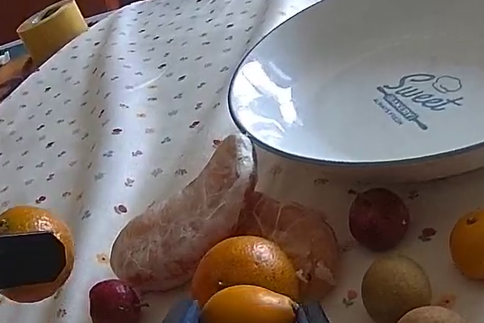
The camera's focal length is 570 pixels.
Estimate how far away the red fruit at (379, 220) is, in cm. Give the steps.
Actual size ≈ 2.6 cm
Endpoints: (349, 220), (409, 220)
Apparent size = 409 - 349 = 60 px
Distance = focal length · actual size / apparent size = 570 · 2.6 / 60 = 24.7 cm
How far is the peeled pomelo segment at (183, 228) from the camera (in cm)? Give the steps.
Actual size ≈ 8.1 cm
Endpoints: (125, 280), (255, 167)
Apparent size = √((255 - 125)² + (280 - 167)²) = 172 px
Distance = focal length · actual size / apparent size = 570 · 8.1 / 172 = 26.8 cm
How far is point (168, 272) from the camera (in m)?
0.252
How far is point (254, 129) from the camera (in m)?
0.285
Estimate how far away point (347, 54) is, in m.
0.364
